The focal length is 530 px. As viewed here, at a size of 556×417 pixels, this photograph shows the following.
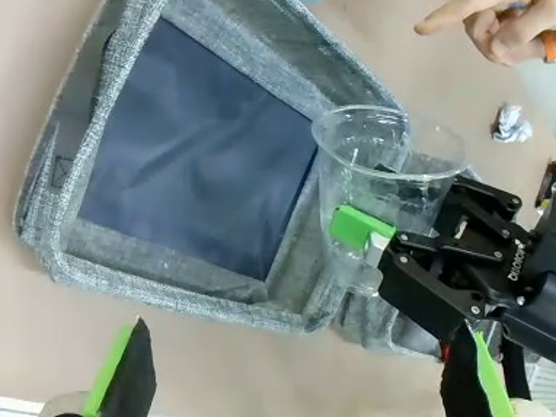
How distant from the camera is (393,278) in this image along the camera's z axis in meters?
0.279

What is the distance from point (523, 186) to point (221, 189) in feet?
2.226

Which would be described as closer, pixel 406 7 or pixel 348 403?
pixel 406 7

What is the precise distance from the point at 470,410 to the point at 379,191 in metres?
0.198

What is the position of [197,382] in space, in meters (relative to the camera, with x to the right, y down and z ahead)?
(-0.075, 0.163, 0.471)

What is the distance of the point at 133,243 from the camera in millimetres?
390

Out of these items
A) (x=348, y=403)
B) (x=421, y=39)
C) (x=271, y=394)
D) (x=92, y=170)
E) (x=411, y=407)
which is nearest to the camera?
(x=92, y=170)

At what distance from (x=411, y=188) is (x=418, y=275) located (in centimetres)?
5.7

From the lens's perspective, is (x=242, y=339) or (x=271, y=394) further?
(x=271, y=394)

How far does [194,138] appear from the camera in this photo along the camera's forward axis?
0.410 metres

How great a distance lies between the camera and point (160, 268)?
40.9 centimetres

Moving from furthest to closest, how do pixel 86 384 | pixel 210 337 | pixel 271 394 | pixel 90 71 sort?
pixel 271 394, pixel 210 337, pixel 86 384, pixel 90 71

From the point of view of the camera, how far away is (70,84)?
298 millimetres

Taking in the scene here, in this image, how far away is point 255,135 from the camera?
45.1 cm

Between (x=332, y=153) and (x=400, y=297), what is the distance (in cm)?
9.7

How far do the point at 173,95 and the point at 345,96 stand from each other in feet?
0.540

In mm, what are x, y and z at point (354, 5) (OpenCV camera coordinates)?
(79, -209, 511)

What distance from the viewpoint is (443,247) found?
0.290m

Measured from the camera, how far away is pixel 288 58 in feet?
1.447

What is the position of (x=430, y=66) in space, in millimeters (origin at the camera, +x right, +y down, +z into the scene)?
(190, -177, 624)

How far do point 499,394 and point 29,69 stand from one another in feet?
1.075

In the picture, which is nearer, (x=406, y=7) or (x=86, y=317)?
(x=86, y=317)

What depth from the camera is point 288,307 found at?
1.593 ft
